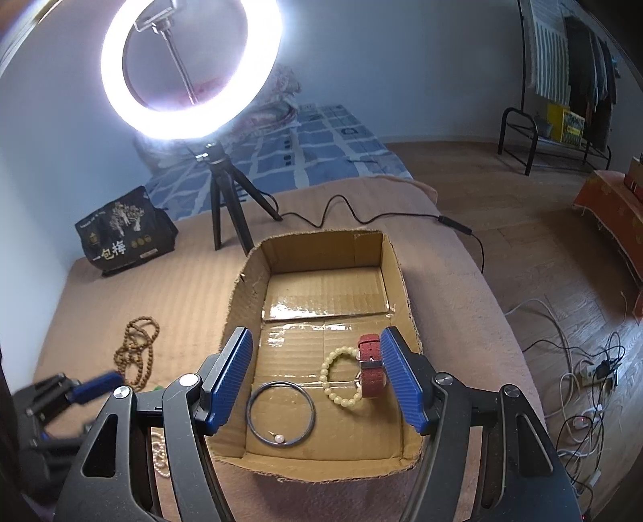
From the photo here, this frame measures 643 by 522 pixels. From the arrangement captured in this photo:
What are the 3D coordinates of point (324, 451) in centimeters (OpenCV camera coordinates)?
(0.7, 17.3, 18.4)

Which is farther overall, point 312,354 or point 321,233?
point 321,233

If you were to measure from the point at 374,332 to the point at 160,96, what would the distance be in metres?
0.402

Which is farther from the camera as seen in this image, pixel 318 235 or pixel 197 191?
pixel 197 191

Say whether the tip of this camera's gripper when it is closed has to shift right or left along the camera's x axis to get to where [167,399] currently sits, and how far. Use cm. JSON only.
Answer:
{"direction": "left", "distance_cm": 5.0}

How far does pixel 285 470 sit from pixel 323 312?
183 mm

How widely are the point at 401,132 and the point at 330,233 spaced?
1.538 metres

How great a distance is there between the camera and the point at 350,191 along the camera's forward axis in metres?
0.480

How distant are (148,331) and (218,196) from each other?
9.69 inches

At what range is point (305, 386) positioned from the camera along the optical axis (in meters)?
0.234

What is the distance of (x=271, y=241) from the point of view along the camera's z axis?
314 millimetres

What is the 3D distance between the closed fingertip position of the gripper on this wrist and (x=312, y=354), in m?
0.144

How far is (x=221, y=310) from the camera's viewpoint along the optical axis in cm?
32.9

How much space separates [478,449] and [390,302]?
0.200 m

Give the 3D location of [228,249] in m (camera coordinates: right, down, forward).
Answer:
(-0.158, -0.030, 0.422)

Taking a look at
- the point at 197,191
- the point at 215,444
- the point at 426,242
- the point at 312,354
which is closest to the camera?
the point at 215,444

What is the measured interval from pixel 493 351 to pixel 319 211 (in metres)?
0.364

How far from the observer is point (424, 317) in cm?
27.6

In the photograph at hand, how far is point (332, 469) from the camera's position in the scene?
15.6cm

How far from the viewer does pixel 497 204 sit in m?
0.891

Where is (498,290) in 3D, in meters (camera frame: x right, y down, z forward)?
(0.562, 0.075, 0.611)

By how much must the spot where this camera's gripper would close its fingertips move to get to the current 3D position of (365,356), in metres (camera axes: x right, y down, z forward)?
(0.039, 0.037, 0.061)

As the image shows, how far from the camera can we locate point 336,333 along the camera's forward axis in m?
0.273

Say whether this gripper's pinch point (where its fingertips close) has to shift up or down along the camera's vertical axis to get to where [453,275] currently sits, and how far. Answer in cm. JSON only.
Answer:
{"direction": "up", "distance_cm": 2.4}

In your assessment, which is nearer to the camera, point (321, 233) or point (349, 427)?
point (349, 427)

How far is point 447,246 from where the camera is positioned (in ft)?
1.149

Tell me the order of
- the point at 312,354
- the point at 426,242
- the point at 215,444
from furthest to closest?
the point at 426,242, the point at 312,354, the point at 215,444
